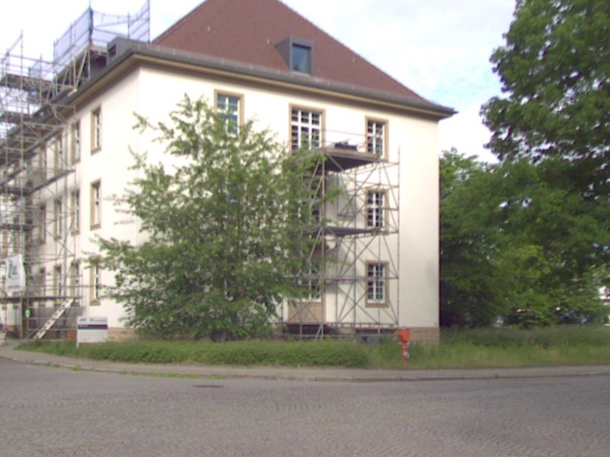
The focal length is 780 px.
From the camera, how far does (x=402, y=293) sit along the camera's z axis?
3927 centimetres

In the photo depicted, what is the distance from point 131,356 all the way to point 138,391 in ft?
34.2

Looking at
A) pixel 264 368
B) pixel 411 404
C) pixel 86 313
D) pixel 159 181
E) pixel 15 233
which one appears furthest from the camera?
pixel 15 233

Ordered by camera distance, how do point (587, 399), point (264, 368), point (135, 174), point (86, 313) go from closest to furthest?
1. point (587, 399)
2. point (264, 368)
3. point (135, 174)
4. point (86, 313)

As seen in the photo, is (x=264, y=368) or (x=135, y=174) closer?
(x=264, y=368)

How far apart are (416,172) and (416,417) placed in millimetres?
29902

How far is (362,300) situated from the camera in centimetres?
3777

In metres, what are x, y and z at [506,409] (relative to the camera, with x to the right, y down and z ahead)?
(3.23, 2.87, 12.63)

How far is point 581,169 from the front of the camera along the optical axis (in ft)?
109

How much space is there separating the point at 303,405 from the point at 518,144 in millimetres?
28382

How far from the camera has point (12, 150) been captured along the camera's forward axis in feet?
137

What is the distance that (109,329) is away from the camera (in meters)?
33.5

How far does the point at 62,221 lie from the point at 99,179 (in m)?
5.79

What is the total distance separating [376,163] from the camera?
39.1 metres

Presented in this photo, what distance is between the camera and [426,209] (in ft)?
134

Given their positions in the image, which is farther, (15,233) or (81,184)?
(15,233)

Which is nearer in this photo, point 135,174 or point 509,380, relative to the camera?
point 509,380

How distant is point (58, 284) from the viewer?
41.0 metres

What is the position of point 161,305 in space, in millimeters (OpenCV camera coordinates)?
(-5064, 2650, 26888)

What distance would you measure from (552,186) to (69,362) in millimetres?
18799

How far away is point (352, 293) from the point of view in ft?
123

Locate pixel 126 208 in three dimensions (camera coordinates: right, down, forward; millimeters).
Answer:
(-7609, -818, 32699)

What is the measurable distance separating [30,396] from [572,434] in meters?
8.88
